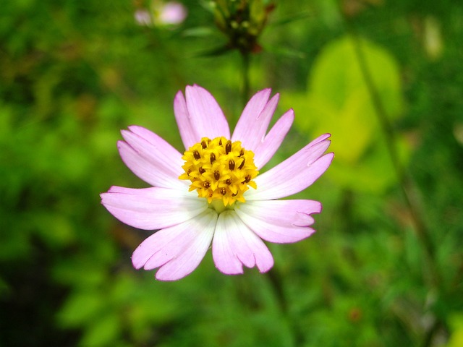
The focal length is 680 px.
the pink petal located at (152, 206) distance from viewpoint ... 9.5 centimetres
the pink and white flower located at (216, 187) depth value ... 9.8 centimetres
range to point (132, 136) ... 9.7 centimetres
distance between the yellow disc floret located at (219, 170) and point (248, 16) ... 2.2 centimetres
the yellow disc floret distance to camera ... 9.8 centimetres
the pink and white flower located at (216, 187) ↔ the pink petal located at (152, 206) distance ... 1.0 centimetres
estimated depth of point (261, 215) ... 9.5 centimetres
